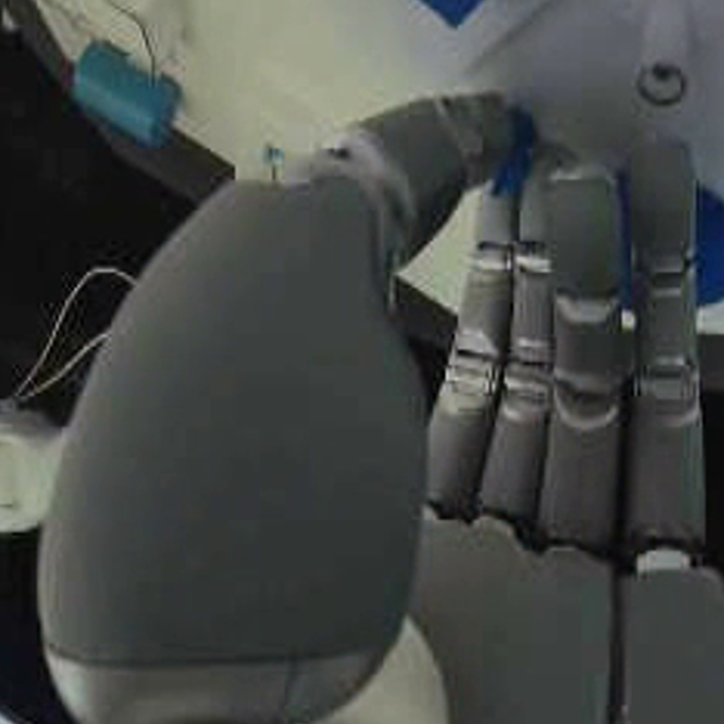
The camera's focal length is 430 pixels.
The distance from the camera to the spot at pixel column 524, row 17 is 6.7 cm.
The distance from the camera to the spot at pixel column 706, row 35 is 5.1 cm.
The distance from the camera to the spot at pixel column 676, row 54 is 5.1 cm.
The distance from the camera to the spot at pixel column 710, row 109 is 6.4 cm.
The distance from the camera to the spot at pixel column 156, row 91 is 18.8 cm.
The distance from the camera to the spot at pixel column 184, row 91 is 20.1 cm.
